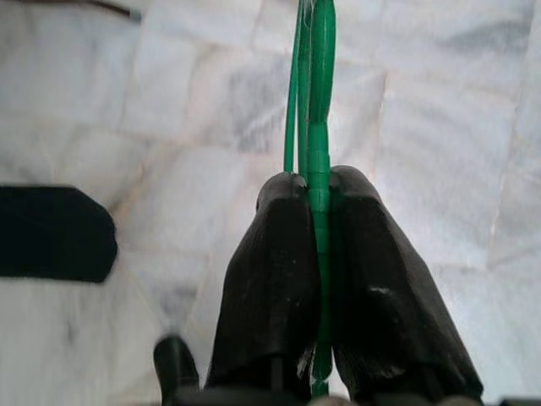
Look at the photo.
(1) Range to the point at 439,263 in inches? Reply in plain English.
Solution: The camera is 24.8 inches from the point at 439,263.
(2) Range to the point at 407,164 in inches? Reply in plain English.
Solution: The camera is 26.5 inches from the point at 407,164.
(3) Range to the point at 189,267 in inches? Reply in plain English.
Solution: The camera is 25.6 inches from the point at 189,267.
(4) Range to the point at 167,147 in inches? Reply in plain English.
Solution: The camera is 28.6 inches from the point at 167,147.
(5) Range to the point at 490,265 in inches? Reply in plain English.
Solution: The camera is 24.5 inches from the point at 490,265.
(6) Range to the point at 219,23 in inches? Reply in plain English.
Solution: The camera is 31.4 inches from the point at 219,23.
(7) Depth of the point at 115,342 from the viewer in inches? Reply in plain English.
Solution: Somewhere near 24.6 inches.
(8) Length of the straight line joining the point at 167,147 and the point at 407,164 in inches? Reply in plain English.
Solution: Looks like 19.5 inches.
